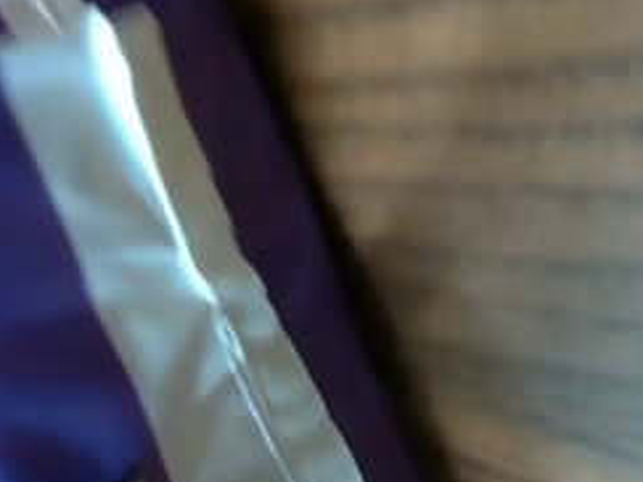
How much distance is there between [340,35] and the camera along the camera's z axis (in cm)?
10.2

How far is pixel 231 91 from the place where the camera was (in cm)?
10.5

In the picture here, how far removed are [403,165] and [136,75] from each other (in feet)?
0.109

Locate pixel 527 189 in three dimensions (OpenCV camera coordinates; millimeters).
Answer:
(24, -6, 95)

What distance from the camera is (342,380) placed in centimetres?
11.7

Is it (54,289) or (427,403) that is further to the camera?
(427,403)

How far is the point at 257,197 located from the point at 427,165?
2.1cm

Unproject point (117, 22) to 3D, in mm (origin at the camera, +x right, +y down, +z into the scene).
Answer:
(-20, -22, 91)

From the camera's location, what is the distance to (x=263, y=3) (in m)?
0.107

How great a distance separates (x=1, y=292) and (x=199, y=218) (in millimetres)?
22

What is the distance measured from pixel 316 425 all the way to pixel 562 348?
0.108 feet

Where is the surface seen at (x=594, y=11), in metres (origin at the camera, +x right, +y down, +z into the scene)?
(0.026, -0.022, 0.080)

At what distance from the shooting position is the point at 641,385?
0.099 m

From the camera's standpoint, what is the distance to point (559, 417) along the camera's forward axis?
4.36 inches

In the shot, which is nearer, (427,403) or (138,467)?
(138,467)

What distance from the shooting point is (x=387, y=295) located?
0.395 ft

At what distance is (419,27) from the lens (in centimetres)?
9.4

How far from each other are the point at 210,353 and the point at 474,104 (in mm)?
41

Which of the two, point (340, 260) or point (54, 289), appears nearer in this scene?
point (54, 289)

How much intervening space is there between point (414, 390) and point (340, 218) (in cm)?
2.9

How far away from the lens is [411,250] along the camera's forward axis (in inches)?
4.44
